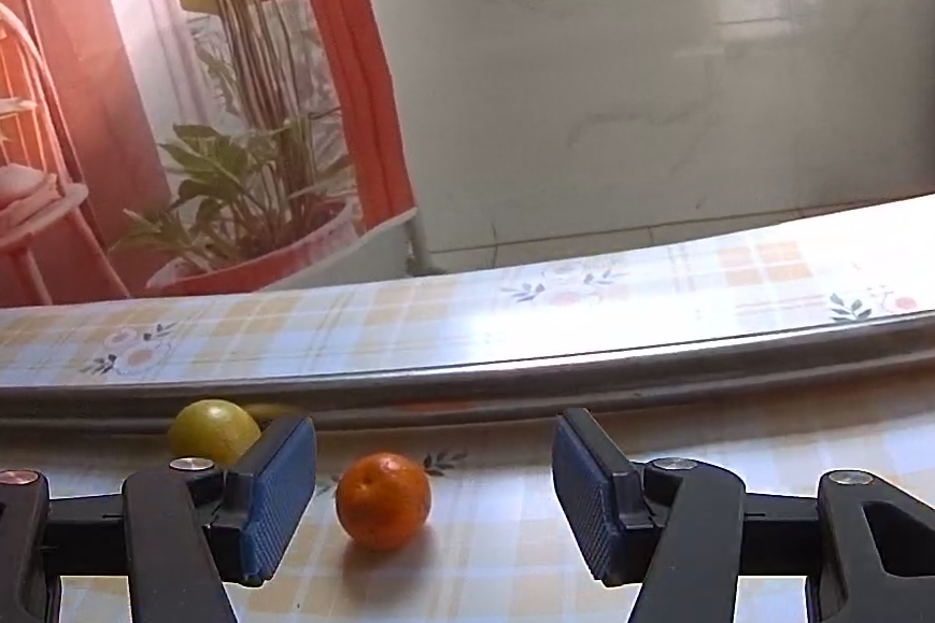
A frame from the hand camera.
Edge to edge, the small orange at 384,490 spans 3.7 cm.
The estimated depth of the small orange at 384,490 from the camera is 30.2 cm.
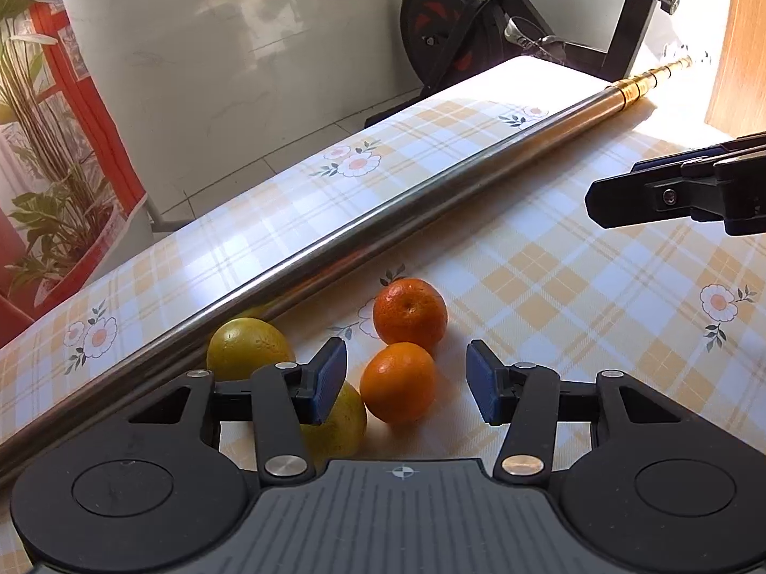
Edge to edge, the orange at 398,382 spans 3.5 cm.
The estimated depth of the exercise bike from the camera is 96.0 cm.
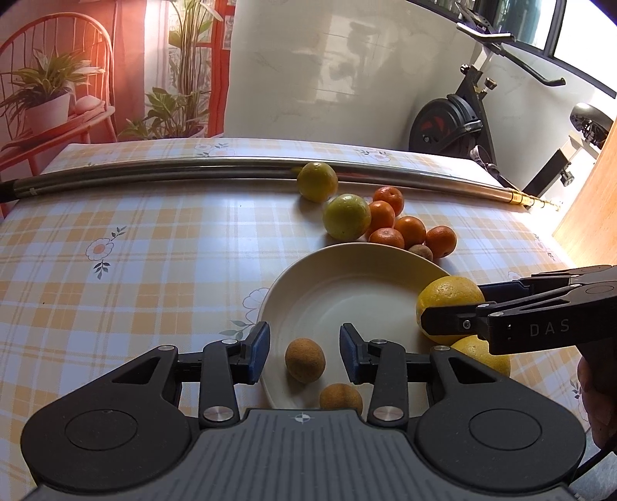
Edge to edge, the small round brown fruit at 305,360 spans 2.4 cm.
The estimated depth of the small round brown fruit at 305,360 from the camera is 16.8 cm.
